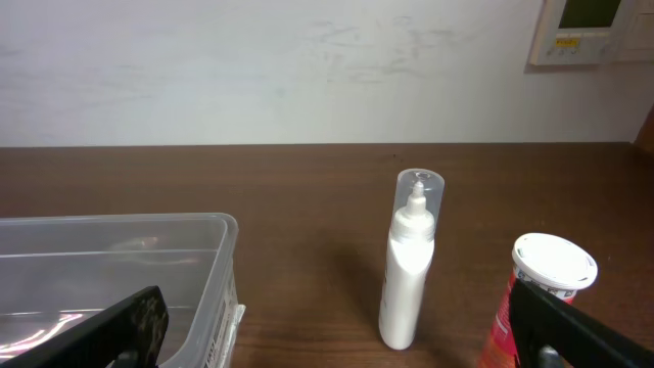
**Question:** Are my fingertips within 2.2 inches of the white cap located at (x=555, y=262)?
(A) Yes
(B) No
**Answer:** (B)

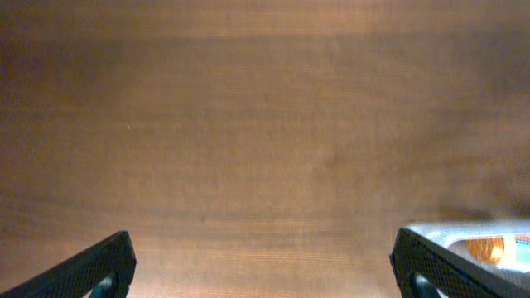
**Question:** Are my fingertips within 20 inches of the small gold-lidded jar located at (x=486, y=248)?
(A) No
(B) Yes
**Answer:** (B)

